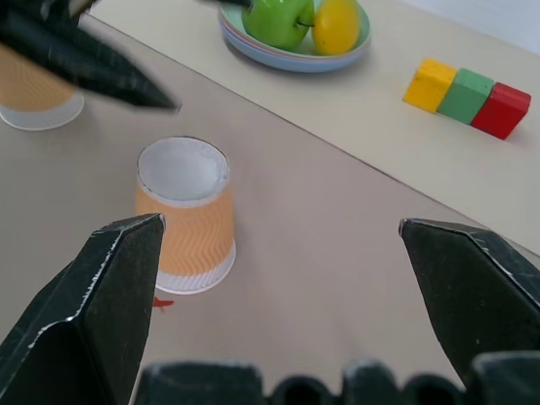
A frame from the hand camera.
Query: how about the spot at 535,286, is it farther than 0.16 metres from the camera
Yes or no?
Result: No
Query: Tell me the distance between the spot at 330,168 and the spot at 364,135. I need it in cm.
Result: Approximately 7 centimetres
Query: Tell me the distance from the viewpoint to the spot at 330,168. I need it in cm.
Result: Approximately 36 centimetres
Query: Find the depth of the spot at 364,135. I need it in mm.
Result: Approximately 402 millimetres
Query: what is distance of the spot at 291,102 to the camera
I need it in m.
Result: Approximately 0.42 metres
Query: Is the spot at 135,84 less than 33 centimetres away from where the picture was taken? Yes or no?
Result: Yes
